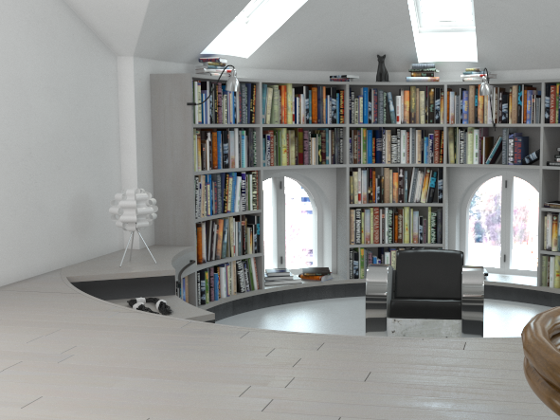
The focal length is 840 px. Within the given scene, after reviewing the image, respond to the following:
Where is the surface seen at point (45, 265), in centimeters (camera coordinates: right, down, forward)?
(-153, 37, 565)

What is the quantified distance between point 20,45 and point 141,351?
2558 millimetres

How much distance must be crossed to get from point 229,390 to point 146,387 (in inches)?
12.4

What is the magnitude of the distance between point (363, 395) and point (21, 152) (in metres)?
3.23

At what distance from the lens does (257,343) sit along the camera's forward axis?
373 cm

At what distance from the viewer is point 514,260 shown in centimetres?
3046

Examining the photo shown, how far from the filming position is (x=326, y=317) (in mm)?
7254

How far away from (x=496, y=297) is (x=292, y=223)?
1976 cm

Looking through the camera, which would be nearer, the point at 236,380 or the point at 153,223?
the point at 236,380

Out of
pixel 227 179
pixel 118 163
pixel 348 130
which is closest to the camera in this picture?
pixel 118 163

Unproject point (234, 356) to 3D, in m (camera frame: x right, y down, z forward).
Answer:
(-0.19, 0.61, 3.54)

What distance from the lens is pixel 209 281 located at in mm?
7146

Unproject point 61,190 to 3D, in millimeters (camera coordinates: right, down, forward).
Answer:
(-1464, -132, 5825)

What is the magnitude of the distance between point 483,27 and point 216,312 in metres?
3.46

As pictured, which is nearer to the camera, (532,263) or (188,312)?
(188,312)

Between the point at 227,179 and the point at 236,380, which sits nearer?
the point at 236,380

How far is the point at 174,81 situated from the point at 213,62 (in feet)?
1.88

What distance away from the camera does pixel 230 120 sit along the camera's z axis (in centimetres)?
726

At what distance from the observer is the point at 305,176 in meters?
8.25

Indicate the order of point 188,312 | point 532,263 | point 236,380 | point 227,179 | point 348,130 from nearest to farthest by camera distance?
1. point 236,380
2. point 188,312
3. point 227,179
4. point 348,130
5. point 532,263

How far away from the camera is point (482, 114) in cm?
776

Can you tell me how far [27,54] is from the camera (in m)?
5.44

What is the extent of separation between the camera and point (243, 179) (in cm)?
741
